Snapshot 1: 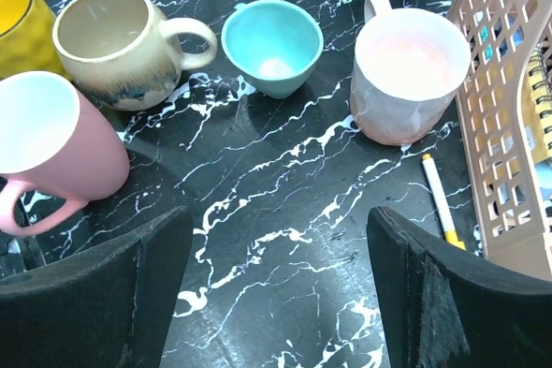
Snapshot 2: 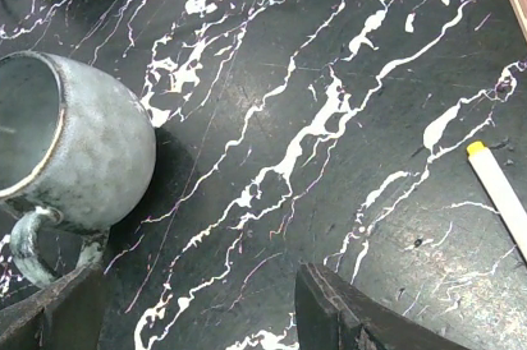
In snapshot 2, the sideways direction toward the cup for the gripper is left.
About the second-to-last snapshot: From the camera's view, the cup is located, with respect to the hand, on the left.
